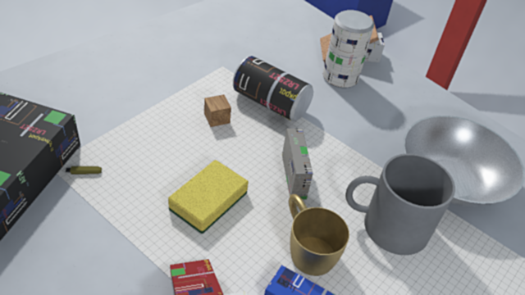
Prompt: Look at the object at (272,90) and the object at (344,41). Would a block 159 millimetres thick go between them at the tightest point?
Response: Nope

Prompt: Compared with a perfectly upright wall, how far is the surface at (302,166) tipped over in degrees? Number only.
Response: 90

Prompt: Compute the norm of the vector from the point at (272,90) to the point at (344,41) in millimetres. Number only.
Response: 152

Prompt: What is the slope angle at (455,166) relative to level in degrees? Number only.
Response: 0

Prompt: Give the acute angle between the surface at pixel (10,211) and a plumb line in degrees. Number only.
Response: 0

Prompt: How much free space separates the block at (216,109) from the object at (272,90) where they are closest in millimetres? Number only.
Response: 32

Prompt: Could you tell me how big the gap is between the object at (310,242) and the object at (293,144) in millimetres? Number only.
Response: 21

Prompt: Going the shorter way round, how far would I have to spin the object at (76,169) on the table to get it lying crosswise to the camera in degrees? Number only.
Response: 5

